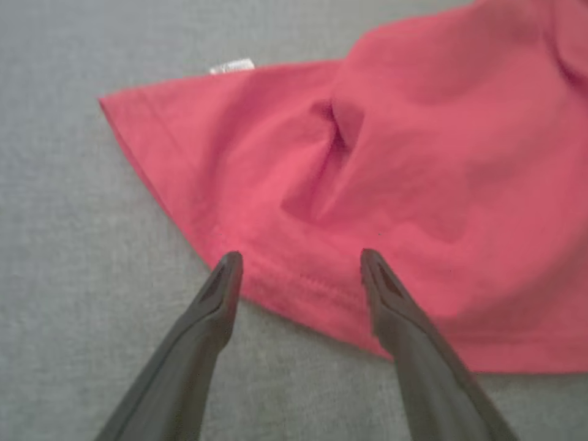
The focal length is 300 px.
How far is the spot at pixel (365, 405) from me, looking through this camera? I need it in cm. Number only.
10.5

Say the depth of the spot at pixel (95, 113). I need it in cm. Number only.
14.8

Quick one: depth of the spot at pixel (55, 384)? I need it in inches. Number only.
3.7

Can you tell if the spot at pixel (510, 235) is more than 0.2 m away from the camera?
no

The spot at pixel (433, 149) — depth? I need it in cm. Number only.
11.3

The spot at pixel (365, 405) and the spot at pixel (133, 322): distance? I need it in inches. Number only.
3.5

